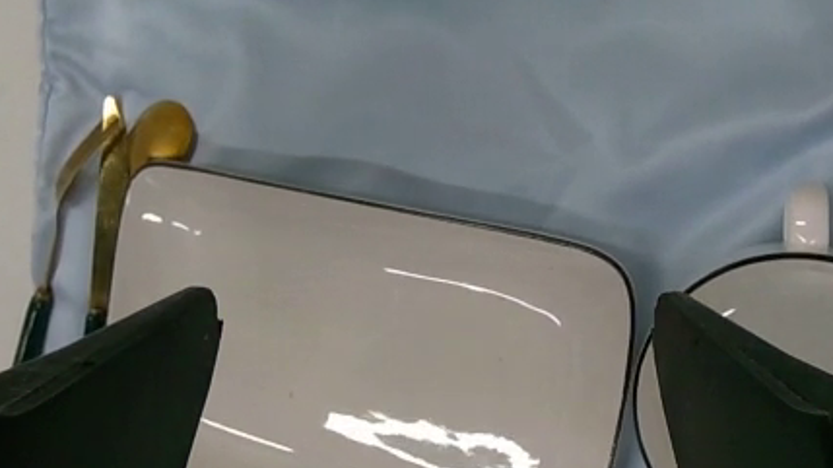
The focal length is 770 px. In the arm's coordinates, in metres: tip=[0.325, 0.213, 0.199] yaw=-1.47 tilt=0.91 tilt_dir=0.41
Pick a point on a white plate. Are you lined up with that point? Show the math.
White plate: pixel (416, 399)
Spot straight below the gripper: (597, 251)
Offset right in the image ~ -0.079 m
Offset up in the image ~ -0.066 m
Image right, in the arm's axes = (cos(yaw), sin(yaw)) = (cos(-1.47), sin(-1.47)) = (0.101, -0.995)
Image up, in the arm's axes = (-sin(yaw), cos(yaw)) = (0.995, 0.101)
Move = offset right * image right + offset up * image up = -0.079 * (0.101, -0.995) + (-0.066) * (0.995, 0.101) = (-0.074, 0.072) m
Target = tip + move = (0.325, 0.213) + (-0.074, 0.072) = (0.251, 0.285) m
Distance to move = sqrt((-0.074)**2 + 0.072**2) = 0.103 m
Lined up (within 0.02 m)? 0.103 >= 0.02, so no
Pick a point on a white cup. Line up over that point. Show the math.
White cup: pixel (808, 298)
Spot straight below the gripper: (597, 251)
Offset right in the image ~ 0.074 m
Offset up in the image ~ -0.013 m
Image right, in the arm's axes = (cos(yaw), sin(yaw)) = (cos(-1.47), sin(-1.47)) = (0.101, -0.995)
Image up, in the arm's axes = (-sin(yaw), cos(yaw)) = (0.995, 0.101)
Move = offset right * image right + offset up * image up = 0.074 * (0.101, -0.995) + (-0.013) * (0.995, 0.101) = (-0.005, -0.075) m
Target = tip + move = (0.325, 0.213) + (-0.005, -0.075) = (0.320, 0.138) m
Distance to move = sqrt((-0.005)**2 + (-0.075)**2) = 0.075 m
Lined up before moving (within 0.02 m)? 0.075 >= 0.02, so no
